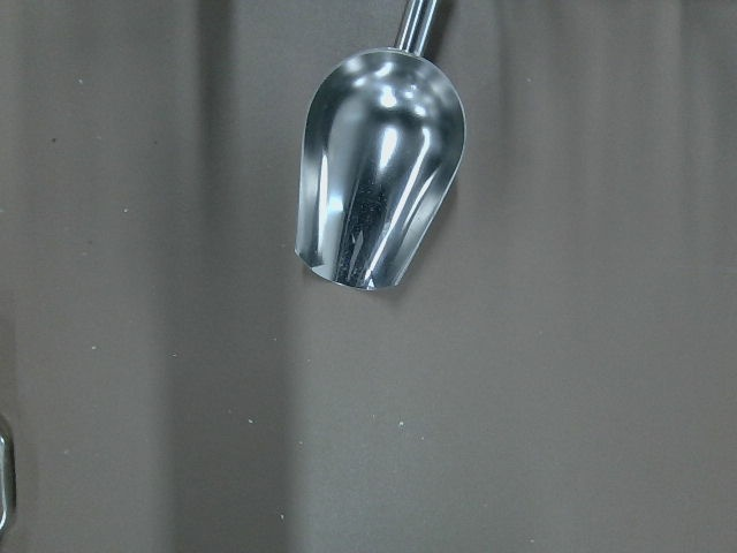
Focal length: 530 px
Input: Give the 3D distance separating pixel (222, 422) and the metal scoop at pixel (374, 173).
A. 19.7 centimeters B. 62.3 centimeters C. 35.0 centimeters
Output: A
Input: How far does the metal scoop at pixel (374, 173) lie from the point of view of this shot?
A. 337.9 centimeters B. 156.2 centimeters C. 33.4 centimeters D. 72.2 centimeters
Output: C
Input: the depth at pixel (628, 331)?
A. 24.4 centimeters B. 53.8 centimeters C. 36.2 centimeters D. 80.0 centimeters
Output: C
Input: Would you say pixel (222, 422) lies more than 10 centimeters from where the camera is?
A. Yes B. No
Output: A
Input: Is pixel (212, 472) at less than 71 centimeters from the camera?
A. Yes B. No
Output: A
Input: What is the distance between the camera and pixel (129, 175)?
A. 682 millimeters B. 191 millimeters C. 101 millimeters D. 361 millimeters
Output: D
